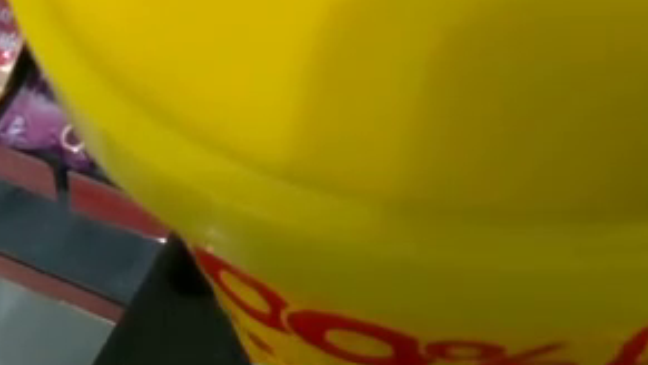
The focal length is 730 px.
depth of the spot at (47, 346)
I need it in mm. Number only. 1177
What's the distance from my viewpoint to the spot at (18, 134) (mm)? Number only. 750
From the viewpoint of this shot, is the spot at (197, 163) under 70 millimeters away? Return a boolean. true
